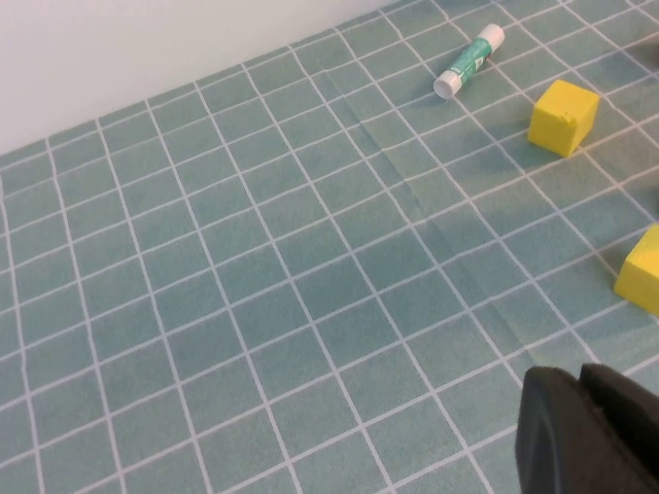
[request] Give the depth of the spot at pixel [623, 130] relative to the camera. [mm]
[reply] 483 millimetres
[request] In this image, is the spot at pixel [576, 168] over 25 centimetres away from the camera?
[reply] Yes
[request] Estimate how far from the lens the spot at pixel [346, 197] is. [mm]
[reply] 486 millimetres
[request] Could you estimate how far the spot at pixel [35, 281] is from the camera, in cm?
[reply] 48.3 centimetres
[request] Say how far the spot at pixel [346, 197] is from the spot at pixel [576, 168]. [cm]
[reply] 17.2 centimetres
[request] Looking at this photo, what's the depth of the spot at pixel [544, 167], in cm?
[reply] 47.4 centimetres
